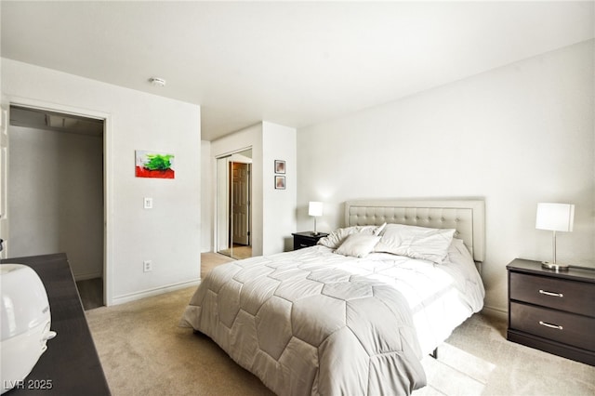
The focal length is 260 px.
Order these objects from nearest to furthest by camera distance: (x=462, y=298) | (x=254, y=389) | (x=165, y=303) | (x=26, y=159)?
(x=254, y=389) < (x=462, y=298) < (x=165, y=303) < (x=26, y=159)

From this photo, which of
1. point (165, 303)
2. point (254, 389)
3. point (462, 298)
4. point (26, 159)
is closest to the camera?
point (254, 389)

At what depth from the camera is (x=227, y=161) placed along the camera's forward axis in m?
5.52

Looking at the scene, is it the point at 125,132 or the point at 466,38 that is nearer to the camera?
the point at 466,38

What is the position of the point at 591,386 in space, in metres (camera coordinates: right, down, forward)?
(1.90, 1.22, 1.70)

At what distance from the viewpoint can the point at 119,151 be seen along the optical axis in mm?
3064

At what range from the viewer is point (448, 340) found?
2.24 m

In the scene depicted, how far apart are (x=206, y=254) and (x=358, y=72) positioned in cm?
463

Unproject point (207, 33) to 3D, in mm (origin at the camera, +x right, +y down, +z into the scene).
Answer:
(-714, -1313, 2092)

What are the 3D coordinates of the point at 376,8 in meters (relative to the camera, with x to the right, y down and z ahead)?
(0.56, -1.33, 1.84)

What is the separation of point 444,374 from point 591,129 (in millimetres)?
2325

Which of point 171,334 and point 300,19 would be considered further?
point 171,334

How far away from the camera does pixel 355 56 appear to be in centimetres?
243

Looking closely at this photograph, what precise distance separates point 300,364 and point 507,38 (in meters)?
2.92

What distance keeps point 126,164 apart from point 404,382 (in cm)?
340

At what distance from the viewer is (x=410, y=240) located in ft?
8.84

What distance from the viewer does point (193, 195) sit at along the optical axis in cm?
370

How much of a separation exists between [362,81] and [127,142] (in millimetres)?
2826

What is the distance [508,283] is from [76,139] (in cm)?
576

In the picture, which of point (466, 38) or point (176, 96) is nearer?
point (466, 38)

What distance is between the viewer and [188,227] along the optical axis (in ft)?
12.0

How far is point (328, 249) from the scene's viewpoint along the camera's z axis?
3141 millimetres

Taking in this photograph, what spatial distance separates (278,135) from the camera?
15.2 feet
